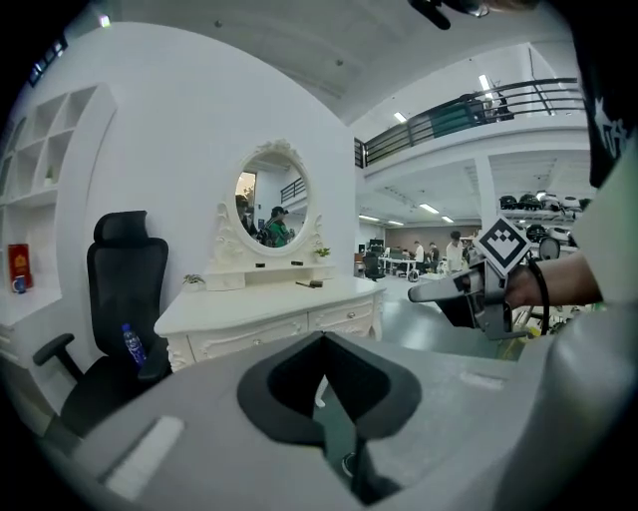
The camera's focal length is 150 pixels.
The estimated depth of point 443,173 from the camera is 2125 mm.
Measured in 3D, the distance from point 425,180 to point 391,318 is 2894 mm.
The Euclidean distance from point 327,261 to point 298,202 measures 435 mm.
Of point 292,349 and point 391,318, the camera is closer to point 292,349.
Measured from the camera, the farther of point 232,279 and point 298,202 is point 298,202.
